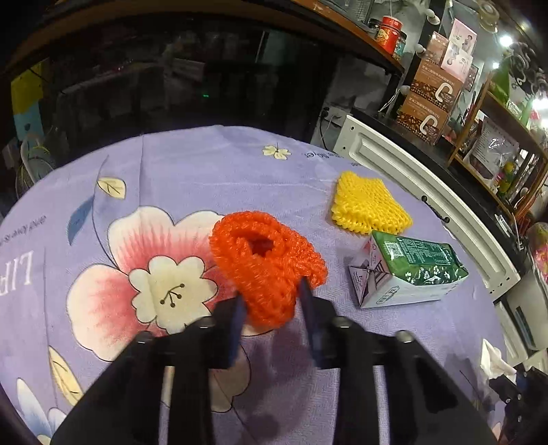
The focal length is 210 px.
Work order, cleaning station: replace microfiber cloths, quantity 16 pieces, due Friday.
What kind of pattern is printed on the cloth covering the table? Large flowers and leaves
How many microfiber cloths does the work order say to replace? The work order says to replace 16 pieces.
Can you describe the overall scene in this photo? A dark gripper reaches over a table covered with a purple floral cloth, where a crumpled orange cloth, a yellow cloth and a green and white box are lying. Behind the table are a dark glossy panel and a cluttered counter with boxes and shelves.
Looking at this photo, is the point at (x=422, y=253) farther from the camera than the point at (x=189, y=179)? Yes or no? No
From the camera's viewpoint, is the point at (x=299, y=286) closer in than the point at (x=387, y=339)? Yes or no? No
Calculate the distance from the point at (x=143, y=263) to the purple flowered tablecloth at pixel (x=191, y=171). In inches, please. 4.6
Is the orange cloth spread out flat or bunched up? Bunched up
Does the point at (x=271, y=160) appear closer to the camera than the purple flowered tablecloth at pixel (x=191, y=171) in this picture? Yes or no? No
